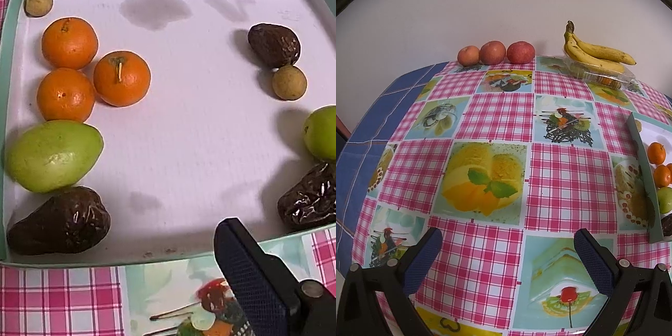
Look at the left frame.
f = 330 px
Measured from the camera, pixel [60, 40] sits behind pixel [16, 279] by 3 cm.
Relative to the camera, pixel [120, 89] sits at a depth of 19 cm.
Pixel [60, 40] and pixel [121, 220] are 12 cm apart.
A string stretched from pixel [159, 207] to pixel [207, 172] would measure 4 cm.
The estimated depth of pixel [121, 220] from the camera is 19 cm.
